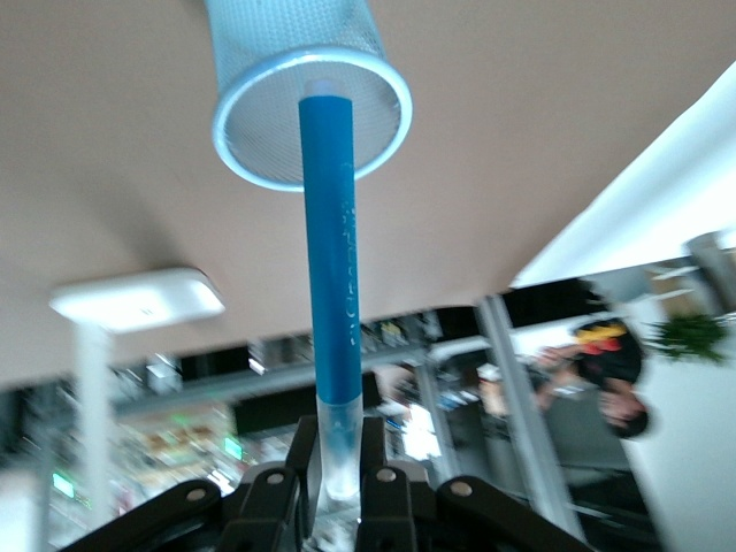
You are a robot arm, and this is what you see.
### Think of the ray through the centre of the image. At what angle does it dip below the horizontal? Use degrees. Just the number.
21

